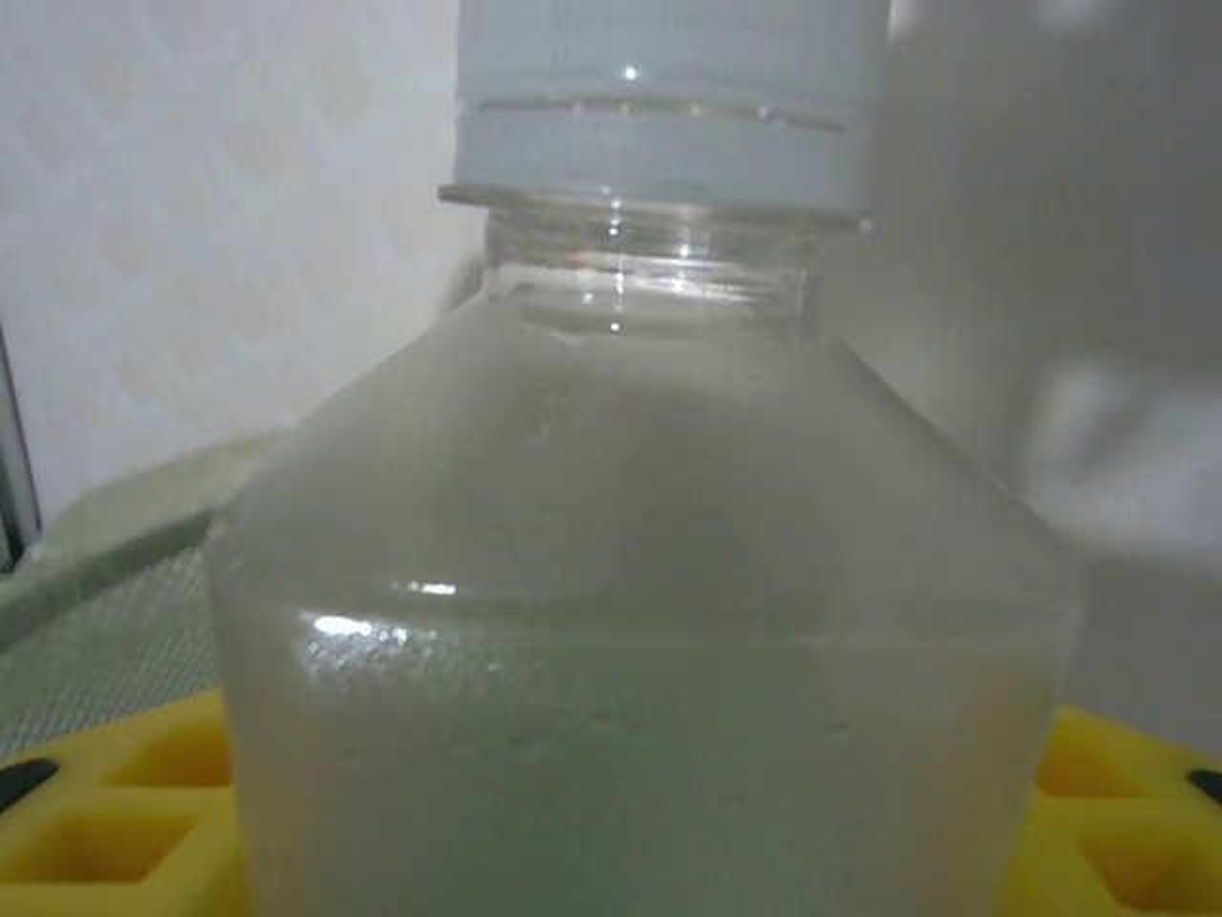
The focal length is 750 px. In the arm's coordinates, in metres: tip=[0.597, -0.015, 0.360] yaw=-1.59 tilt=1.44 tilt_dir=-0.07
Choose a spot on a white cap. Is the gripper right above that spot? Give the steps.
White cap: at (665, 115)
Where the gripper would land: (615, 688)
Gap right in the image ≈ -0.017 m (as if seen from straight overhead; perspective puts the point's pixel right of the landing spot)
Gap up in the image ≈ 0.020 m
Image right, in the arm's axes = (cos(yaw), sin(yaw)) = (cos(-1.59), sin(-1.59)) = (-0.019, -1.000)
Image up, in the arm's axes = (-sin(yaw), cos(yaw)) = (1.000, -0.019)
Move = gap right × image right + gap up × image up = -0.017 × (-0.019, -1.000) + 0.020 × (1.000, -0.019) = (0.020, 0.017) m
New position = tip + move = (0.597, -0.015) + (0.020, 0.017) = (0.617, 0.002) m
Length of the move = √(0.020² + 0.017²) = 0.026 m
Lined up (within 0.02 m)? 0.026 ≥ 0.02, so no
